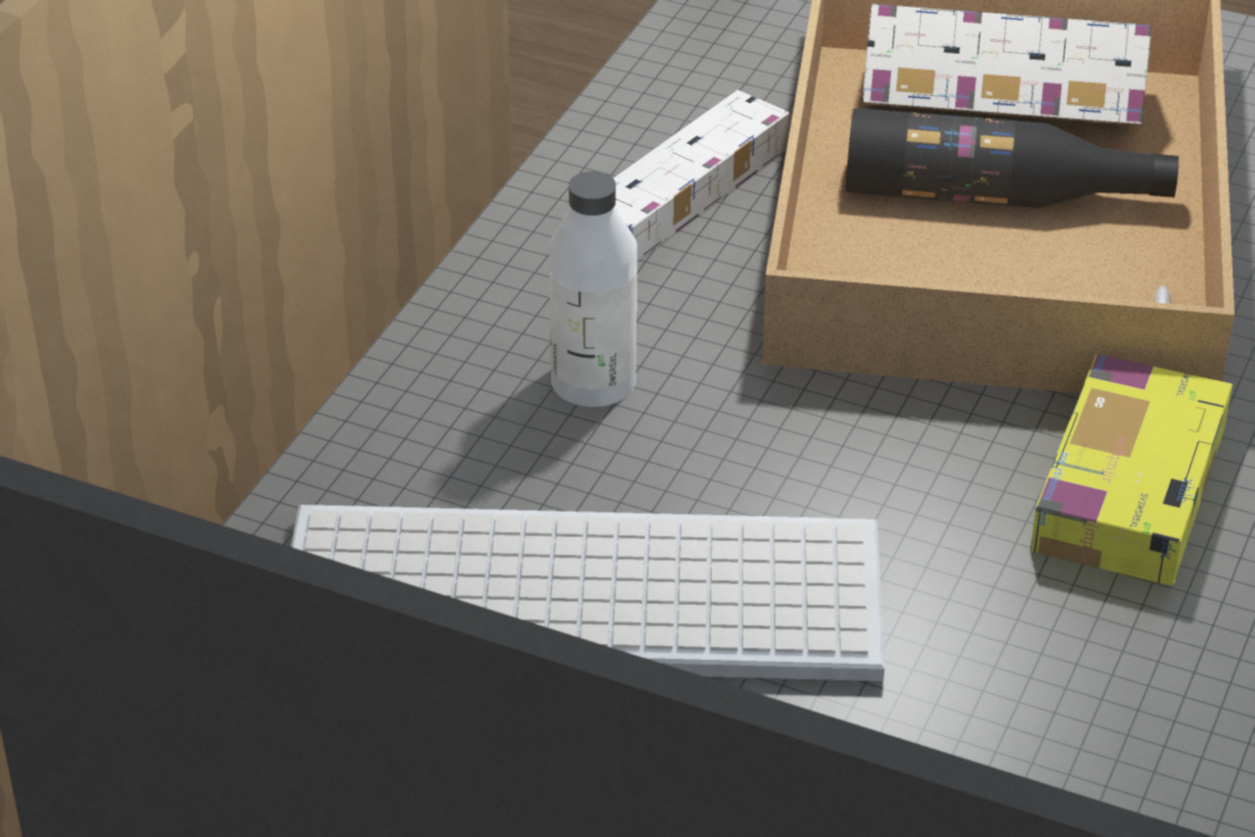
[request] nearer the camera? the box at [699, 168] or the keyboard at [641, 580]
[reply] The keyboard.
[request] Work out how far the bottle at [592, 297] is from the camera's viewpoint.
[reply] Approximately 1.76 metres.
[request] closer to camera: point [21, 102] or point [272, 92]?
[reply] Point [21, 102].
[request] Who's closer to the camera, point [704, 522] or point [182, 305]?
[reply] Point [704, 522].
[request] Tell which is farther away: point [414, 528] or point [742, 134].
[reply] Point [742, 134].
